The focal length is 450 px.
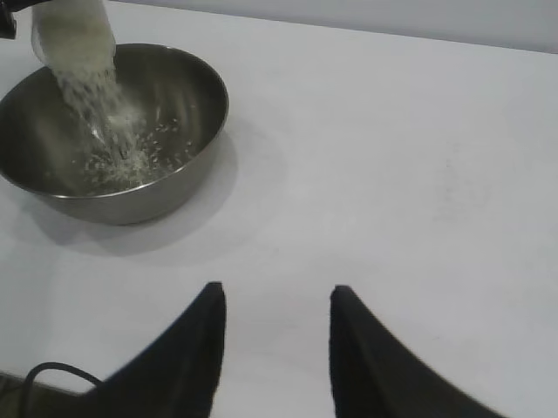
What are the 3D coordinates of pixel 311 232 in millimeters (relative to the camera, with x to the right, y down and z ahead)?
(27, 29, 403)

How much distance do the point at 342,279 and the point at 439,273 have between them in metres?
0.082

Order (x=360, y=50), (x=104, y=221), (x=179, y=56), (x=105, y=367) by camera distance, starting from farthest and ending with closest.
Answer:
1. (x=360, y=50)
2. (x=179, y=56)
3. (x=104, y=221)
4. (x=105, y=367)

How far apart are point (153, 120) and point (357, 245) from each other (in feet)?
0.859

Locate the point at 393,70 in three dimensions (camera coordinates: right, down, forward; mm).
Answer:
(142, -163, 570)

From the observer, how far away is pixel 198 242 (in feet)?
1.300

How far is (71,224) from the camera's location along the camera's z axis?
0.410 m

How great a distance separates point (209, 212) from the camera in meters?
0.419

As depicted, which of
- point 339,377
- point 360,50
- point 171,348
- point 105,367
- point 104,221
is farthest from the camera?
point 360,50

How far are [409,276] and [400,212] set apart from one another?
68 mm

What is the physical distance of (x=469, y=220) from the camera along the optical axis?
41.0cm

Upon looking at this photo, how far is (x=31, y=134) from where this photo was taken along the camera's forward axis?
0.422m

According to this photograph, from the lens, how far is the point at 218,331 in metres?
0.104

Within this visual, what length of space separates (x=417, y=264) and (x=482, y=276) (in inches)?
2.07

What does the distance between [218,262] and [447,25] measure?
1.620ft

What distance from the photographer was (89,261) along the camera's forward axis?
38.4cm

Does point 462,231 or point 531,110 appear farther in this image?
point 531,110

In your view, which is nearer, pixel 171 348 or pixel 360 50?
pixel 171 348

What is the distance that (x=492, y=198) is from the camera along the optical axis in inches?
16.84

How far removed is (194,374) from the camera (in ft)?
0.261

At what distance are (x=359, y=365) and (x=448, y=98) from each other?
500 mm

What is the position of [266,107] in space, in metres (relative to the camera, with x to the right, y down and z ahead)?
(-0.018, -0.108, 0.523)

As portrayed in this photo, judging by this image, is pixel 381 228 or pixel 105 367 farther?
pixel 381 228
